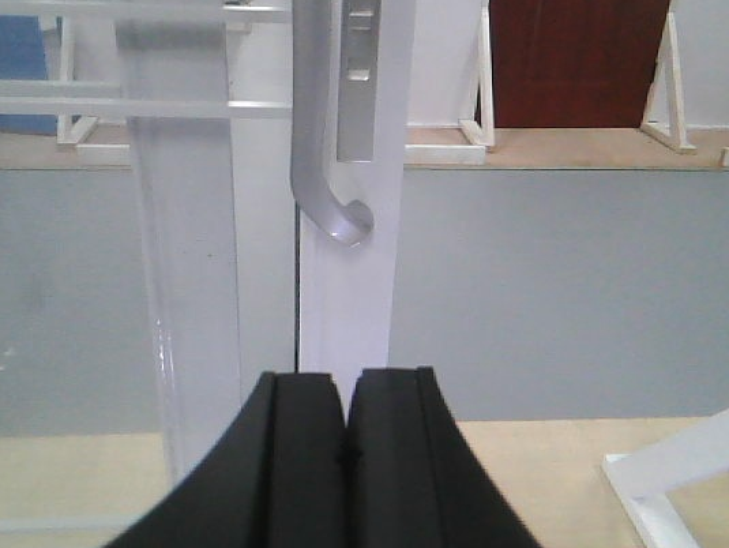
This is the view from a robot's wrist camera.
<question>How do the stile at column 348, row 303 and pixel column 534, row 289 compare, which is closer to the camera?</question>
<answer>The stile at column 348, row 303</answer>
